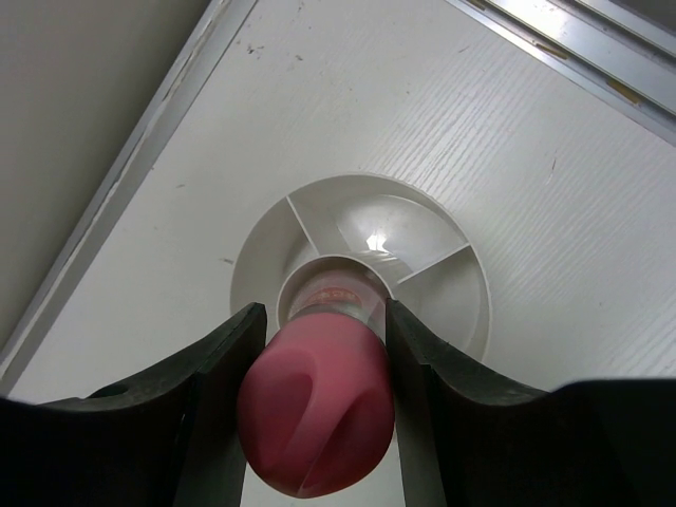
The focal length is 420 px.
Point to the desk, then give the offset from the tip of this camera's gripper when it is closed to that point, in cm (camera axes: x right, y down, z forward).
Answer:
[507, 138], offset (12.2, -10.1, 14.1)

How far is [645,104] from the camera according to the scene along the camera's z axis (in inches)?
11.07

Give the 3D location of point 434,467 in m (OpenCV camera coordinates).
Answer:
(0.016, 0.037, 0.072)

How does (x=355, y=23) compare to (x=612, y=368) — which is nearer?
(x=612, y=368)

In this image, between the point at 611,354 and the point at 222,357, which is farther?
the point at 611,354

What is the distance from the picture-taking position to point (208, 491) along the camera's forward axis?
0.082 metres

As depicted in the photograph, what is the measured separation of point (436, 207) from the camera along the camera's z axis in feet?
0.981

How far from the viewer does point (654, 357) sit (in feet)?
0.877

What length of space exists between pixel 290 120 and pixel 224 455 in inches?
11.38

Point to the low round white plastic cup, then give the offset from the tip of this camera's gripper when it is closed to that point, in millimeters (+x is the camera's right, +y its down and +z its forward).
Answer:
(465,306), offset (95, 17, 151)

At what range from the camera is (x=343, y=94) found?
0.324m

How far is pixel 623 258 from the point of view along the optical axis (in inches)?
10.69

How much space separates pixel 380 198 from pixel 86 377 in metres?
0.334

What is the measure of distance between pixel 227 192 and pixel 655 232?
31.4 cm

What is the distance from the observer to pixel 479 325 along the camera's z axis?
296 millimetres

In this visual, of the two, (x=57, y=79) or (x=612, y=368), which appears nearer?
(x=612, y=368)

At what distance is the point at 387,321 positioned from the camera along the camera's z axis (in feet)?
0.450

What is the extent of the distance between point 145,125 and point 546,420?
0.431 meters

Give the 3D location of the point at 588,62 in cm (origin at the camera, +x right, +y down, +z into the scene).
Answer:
(17.4, -13.5, 28.8)
